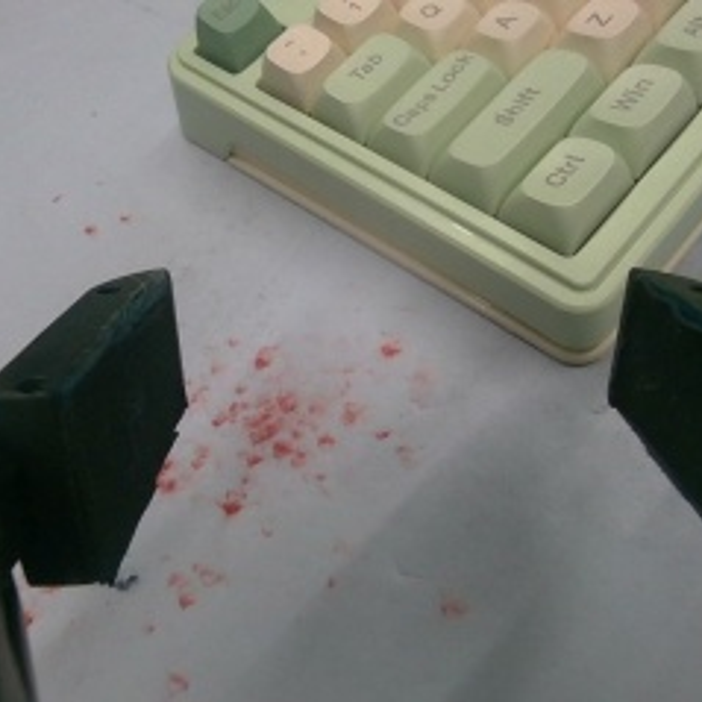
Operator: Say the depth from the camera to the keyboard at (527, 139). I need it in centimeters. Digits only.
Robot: 13.1
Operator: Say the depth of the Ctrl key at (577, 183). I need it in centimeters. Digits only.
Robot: 12.3
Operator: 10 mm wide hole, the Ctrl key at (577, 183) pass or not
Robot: nope
